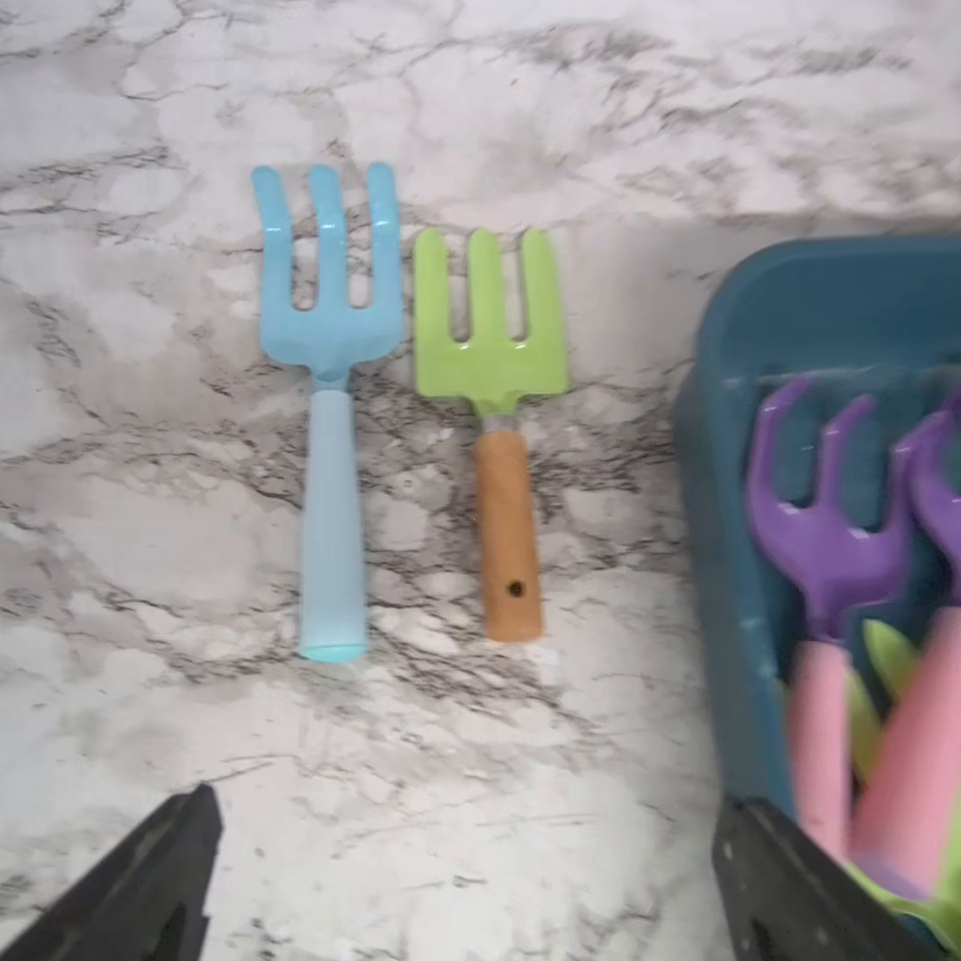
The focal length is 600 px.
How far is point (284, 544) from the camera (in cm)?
24.9
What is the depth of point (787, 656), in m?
0.241
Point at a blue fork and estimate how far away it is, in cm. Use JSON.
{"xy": [321, 339], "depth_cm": 26.5}
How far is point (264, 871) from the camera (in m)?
0.216
